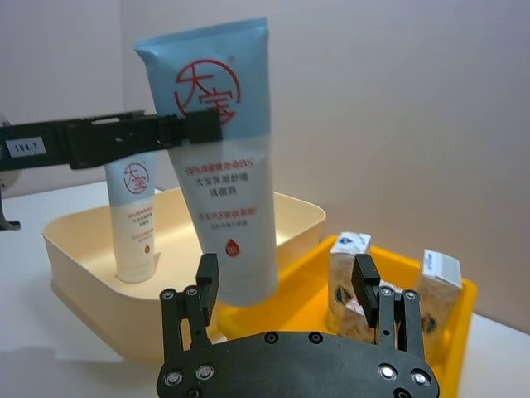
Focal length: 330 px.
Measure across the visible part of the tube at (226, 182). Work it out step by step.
Real size ≈ 17.3 cm
Opposite edges: (199, 29), (249, 304)
Apparent size = √((249 − 199)² + (304 − 29)²) = 280 px
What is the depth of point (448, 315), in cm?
30.6
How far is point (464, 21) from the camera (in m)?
0.372
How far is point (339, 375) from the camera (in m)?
0.107
